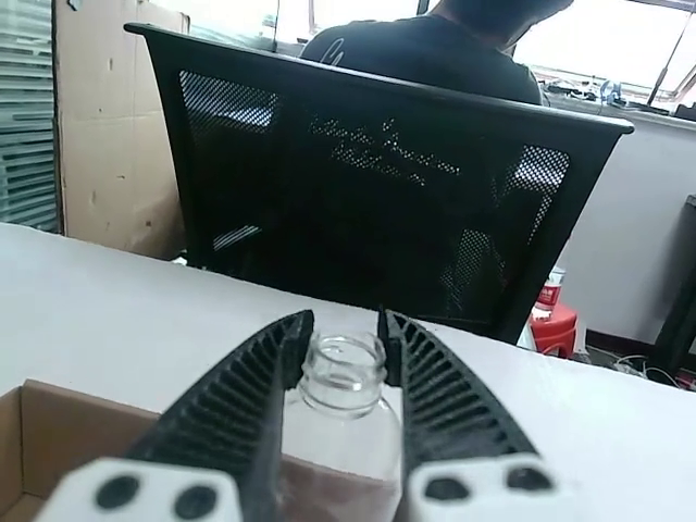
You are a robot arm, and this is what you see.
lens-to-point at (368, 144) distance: 48.7 cm
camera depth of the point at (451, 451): 8.5 cm
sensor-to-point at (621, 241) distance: 172.6 cm
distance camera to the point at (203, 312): 39.2 cm
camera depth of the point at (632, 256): 172.6 cm
